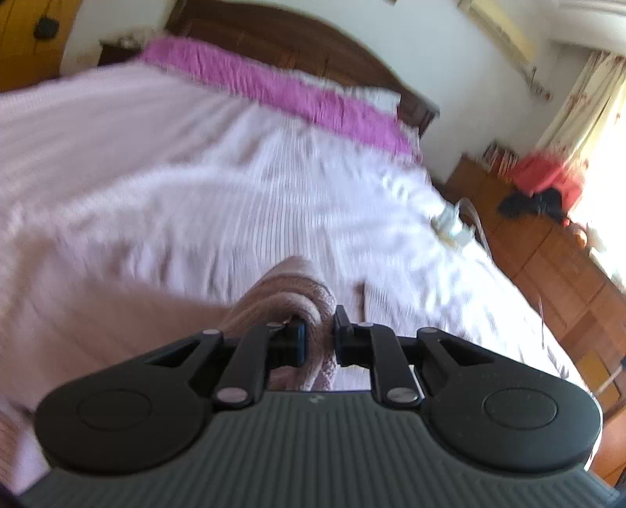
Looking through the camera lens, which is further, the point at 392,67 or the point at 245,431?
the point at 392,67

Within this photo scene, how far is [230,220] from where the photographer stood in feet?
1.23

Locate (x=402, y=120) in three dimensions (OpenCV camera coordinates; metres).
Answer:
(0.671, -0.950, 2.077)

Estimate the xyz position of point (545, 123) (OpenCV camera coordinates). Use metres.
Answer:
(2.060, -1.064, 1.865)

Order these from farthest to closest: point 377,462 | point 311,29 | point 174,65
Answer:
point 311,29 → point 174,65 → point 377,462

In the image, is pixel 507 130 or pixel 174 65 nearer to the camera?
pixel 174 65

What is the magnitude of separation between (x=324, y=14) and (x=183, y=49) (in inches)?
42.79

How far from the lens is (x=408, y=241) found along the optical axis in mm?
623

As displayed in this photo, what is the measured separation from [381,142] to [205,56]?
109.9cm

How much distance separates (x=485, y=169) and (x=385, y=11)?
4.900ft

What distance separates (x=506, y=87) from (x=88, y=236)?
118.45 inches

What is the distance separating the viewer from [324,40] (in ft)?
5.52

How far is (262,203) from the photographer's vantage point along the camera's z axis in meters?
0.45

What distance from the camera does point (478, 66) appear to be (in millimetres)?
1884

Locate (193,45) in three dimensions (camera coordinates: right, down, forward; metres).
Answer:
(-0.623, -0.986, 1.128)

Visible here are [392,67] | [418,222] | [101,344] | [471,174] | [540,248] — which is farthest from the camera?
[471,174]

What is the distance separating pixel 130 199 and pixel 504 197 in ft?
7.20

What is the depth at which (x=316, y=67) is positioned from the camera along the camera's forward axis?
1774 millimetres

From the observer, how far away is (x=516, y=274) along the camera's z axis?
153.6 cm

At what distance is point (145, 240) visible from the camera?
25.7 centimetres

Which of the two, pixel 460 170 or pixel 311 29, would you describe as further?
pixel 460 170

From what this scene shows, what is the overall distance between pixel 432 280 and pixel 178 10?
2.23 m

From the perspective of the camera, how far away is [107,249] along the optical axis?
22.2 centimetres
